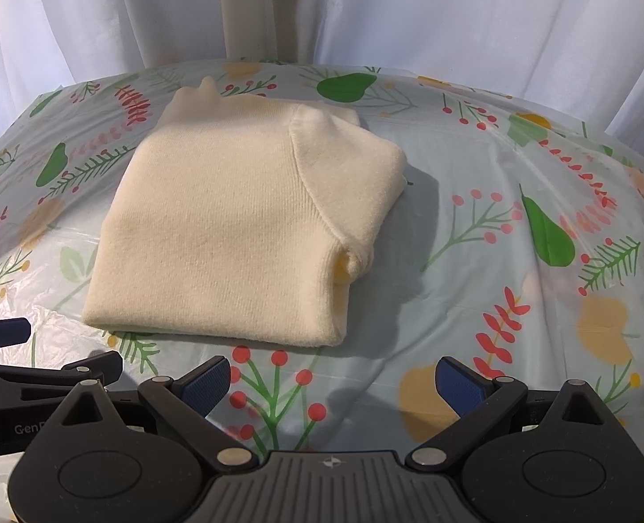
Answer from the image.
- lens-to-point [312, 21] distance (centimeters): 39.0
- point [424, 436] depth (from camera) (centimeters): 18.2
- point [233, 370] distance to camera (centimeters): 20.5
- distance from point [312, 21] to point [539, 342] (centimeters): 48.9
- estimated depth of point [539, 342] (centimeters): 21.0
- d(point [52, 211], point [595, 294]) (centimeters): 57.7
